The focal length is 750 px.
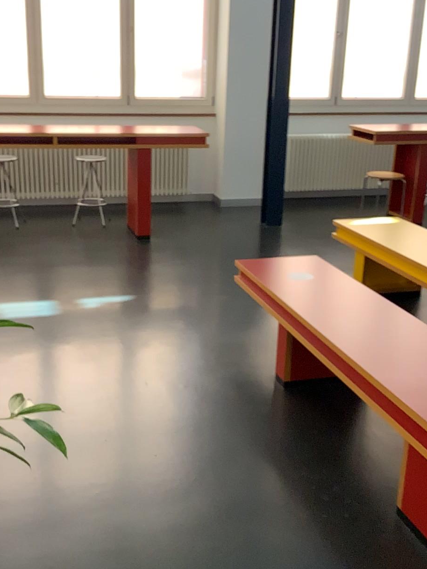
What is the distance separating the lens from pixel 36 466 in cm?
288

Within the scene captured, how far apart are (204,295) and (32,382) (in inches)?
60.6

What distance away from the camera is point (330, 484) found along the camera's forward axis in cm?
286

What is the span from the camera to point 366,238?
4.78 metres

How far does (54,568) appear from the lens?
233 cm

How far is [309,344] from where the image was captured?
3.15 meters

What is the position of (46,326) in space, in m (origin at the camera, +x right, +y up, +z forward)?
(-0.94, -0.24, 4.23)

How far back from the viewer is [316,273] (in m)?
3.89

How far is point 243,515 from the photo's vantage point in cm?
265

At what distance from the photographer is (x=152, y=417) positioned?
10.8 ft

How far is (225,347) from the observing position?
4087mm

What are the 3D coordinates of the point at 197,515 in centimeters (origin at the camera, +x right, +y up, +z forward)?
(-6, -81, 264)

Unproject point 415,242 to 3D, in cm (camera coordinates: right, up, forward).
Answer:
(126, 26, 472)
